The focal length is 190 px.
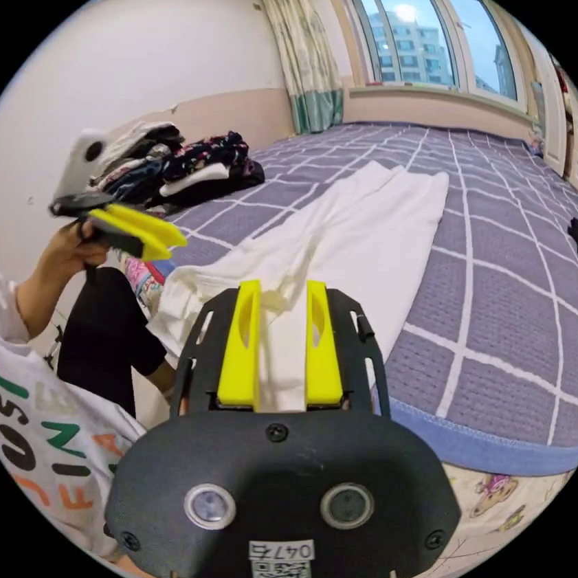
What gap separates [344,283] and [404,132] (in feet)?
6.638

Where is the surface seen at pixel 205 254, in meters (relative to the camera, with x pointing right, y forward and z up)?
(-0.214, 0.463, 0.087)

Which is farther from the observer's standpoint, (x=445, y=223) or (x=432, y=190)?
(x=432, y=190)

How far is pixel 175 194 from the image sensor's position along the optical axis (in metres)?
0.737

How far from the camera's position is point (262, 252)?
376 millimetres

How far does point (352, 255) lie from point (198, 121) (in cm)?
199.4

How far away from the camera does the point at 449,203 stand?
41.5 centimetres

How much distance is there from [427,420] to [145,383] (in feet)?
4.144

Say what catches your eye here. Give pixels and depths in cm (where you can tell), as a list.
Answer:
- white short sleeve (379, 225): 37.7 cm
- bed (510, 308)

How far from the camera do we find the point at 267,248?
38.7 cm

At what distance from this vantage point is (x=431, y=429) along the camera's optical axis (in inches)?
5.75

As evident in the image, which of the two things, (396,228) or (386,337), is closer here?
(386,337)

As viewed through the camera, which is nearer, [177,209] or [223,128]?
[177,209]

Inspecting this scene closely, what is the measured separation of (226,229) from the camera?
532 mm

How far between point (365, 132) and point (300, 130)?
97.7cm

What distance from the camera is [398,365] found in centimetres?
20.7

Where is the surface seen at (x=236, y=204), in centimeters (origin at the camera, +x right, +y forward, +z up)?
(-19.4, 65.5, 31.1)

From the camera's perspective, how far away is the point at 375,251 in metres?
0.331
